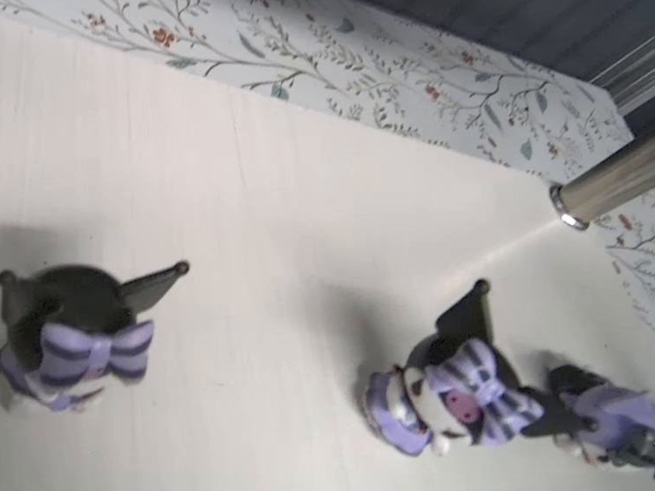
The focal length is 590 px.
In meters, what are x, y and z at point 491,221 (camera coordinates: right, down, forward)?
(0.084, -0.013, 0.377)

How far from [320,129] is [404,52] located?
10.62 inches

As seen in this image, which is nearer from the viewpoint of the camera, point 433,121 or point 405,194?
point 405,194

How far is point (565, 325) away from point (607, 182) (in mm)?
96

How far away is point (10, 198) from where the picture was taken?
0.188m

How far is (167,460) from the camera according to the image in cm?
18.7

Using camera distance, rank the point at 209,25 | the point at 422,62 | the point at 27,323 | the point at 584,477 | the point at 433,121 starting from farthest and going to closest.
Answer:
the point at 422,62 > the point at 433,121 > the point at 209,25 > the point at 584,477 > the point at 27,323

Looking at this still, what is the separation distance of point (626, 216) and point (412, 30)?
0.253 m

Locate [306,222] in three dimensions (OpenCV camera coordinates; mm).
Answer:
(-11, -10, 280)

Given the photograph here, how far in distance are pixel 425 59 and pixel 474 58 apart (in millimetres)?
81

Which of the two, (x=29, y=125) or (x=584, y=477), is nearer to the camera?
(x=29, y=125)

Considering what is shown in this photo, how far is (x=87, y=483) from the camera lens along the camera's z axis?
0.545ft

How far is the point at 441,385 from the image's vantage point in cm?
21.7

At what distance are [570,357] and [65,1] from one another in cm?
33.9

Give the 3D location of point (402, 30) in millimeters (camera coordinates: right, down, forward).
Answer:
(60, -181, 577)

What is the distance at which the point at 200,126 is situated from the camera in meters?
0.266

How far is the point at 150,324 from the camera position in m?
0.144

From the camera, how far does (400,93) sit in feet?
1.720

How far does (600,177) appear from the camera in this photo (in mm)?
421

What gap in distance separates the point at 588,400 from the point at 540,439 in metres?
0.025

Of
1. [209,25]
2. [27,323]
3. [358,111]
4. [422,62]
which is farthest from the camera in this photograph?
[422,62]

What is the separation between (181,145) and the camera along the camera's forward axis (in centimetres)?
25.3

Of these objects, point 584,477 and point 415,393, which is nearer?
point 415,393
